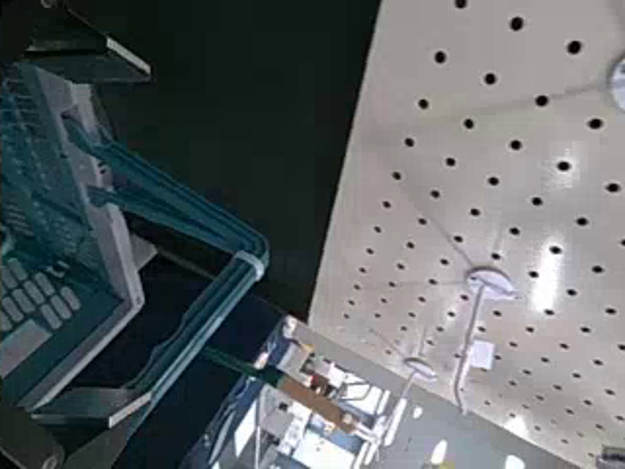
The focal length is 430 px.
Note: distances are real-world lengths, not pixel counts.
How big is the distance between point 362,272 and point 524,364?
0.166 m

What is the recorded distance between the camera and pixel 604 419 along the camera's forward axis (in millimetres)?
353

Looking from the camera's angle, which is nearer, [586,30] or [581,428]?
[586,30]

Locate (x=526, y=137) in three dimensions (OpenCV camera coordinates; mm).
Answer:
(119, -54, 224)

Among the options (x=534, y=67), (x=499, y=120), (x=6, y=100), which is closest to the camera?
(x=534, y=67)

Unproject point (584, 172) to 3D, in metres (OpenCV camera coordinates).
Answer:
(0.151, -0.034, 0.220)

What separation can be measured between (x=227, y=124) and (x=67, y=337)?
0.204 m

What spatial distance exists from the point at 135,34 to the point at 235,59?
9.2cm

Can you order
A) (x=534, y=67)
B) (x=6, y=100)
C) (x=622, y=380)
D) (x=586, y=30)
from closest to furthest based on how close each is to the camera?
(x=586, y=30), (x=534, y=67), (x=6, y=100), (x=622, y=380)

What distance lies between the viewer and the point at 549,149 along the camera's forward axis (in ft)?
0.727

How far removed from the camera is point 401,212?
308 mm

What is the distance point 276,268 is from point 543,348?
11.10 inches

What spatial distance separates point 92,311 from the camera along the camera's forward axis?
0.348 metres

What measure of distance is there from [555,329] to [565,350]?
0.028 m

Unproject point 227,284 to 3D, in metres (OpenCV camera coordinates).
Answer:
(-0.041, 0.025, 0.214)

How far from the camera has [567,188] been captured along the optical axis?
231 mm

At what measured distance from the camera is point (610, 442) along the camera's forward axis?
372 millimetres

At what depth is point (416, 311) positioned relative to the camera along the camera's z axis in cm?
38.0

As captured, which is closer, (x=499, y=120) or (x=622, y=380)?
(x=499, y=120)

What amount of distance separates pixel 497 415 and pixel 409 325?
155mm

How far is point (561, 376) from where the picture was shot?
1.122 ft

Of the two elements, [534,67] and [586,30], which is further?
[534,67]

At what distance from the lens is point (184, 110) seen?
1.245 feet
